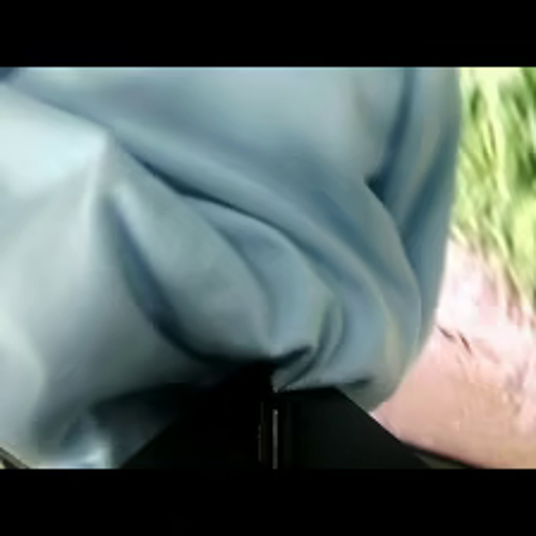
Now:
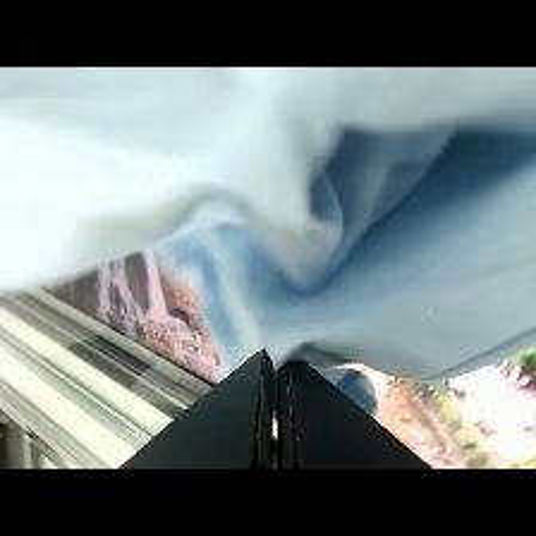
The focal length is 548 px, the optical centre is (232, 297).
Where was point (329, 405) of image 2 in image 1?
on the gripper
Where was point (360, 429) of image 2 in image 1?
on the gripper
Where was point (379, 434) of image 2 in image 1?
on the gripper
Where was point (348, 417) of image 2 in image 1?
on the gripper
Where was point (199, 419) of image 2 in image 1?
on the gripper
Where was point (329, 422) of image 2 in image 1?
on the gripper
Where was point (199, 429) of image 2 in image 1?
on the gripper
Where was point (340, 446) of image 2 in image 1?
on the gripper
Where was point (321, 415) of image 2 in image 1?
on the gripper
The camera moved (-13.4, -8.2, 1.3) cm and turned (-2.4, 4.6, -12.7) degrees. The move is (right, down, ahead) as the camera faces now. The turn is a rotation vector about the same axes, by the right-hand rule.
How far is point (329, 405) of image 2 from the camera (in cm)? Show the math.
Match in image 1: it moves with the camera, so can't triangulate
Estimated depth ≈ 13.0 cm
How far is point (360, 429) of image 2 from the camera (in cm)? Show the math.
Match in image 1: it moves with the camera, so can't triangulate
Estimated depth ≈ 11.7 cm
